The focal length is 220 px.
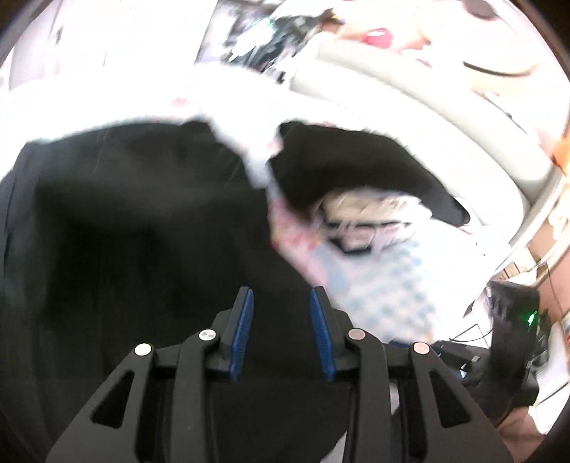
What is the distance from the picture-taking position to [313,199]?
13.43 inches

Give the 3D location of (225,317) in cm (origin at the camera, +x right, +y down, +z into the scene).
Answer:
(-2.6, 3.5, 9.5)

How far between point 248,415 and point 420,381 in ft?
0.600

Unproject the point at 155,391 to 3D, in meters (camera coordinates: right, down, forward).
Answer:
(-0.045, 0.054, 0.056)

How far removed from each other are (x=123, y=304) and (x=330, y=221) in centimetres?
31.9

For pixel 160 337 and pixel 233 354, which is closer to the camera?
pixel 233 354

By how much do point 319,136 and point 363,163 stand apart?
3.63 inches

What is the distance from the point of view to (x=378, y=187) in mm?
328

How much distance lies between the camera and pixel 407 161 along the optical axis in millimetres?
332

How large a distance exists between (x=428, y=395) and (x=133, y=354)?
0.106 meters

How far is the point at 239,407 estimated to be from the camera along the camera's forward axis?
0.167 m

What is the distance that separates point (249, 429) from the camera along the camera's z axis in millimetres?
154

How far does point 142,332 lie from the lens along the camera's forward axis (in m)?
0.179

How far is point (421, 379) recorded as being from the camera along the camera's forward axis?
0.174ft

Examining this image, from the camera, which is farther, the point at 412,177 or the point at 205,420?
the point at 412,177

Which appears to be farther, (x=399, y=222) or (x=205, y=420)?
(x=399, y=222)

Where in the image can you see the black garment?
(143,214)

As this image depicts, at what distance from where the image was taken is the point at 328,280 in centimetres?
32.5
